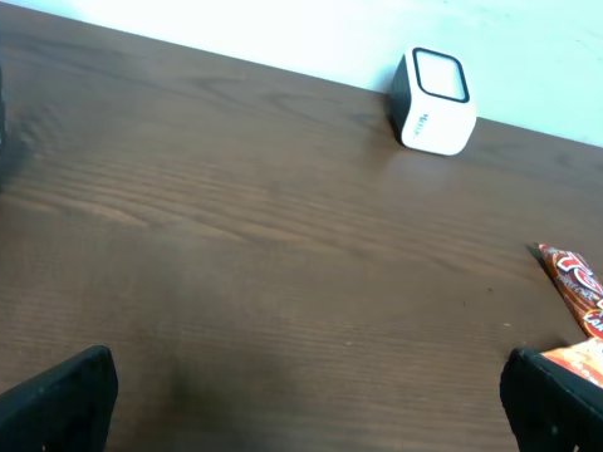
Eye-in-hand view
The z-distance from the camera to the surface at (107, 246) is 11.1in.
Between the surface at (294, 156) and the surface at (274, 24), the nearer to the camera turns out to be the surface at (294, 156).
The depth of the surface at (113, 20) is 21.1in.
The distance from the camera to the surface at (592, 367) is 10.9in.
In the real scene, the surface at (21, 183) and the surface at (113, 20) are separated by 13.2in, point to point.
The picture puts the surface at (594, 259) at a depth of 17.1in.
Measured point to point, the surface at (107, 246) and the surface at (594, 259) are 18.8in apart.
